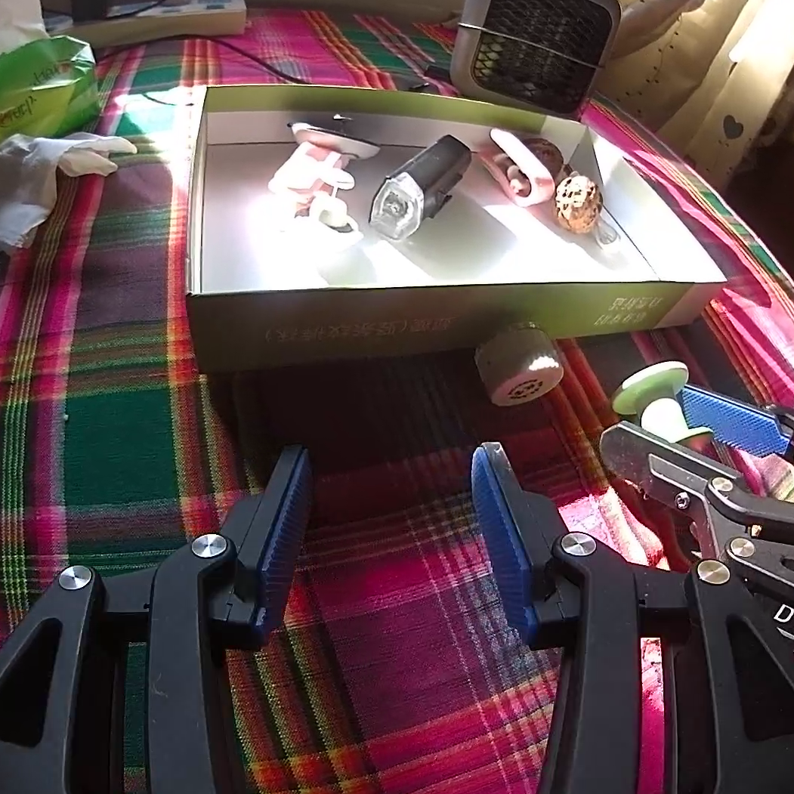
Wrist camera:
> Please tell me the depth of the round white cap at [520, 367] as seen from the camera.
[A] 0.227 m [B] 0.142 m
B
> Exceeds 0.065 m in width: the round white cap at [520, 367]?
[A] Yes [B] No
B
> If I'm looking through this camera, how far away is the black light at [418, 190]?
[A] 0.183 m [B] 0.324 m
A
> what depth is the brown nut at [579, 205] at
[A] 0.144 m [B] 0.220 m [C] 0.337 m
B
